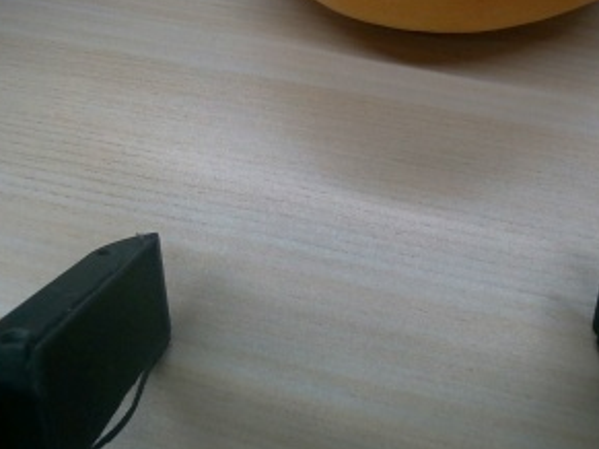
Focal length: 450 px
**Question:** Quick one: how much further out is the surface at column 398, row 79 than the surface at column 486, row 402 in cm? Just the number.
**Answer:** 4.1

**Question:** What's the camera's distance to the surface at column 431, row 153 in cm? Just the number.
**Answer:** 11.8

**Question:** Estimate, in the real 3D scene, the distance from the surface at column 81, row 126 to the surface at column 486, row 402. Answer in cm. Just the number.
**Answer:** 12.5

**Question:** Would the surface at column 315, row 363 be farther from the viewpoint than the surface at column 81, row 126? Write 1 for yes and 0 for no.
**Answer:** 0

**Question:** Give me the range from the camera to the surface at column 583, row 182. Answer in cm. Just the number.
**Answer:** 11.0

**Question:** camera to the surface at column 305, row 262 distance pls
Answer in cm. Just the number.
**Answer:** 10.6

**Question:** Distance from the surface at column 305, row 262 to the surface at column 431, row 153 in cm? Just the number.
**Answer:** 4.5

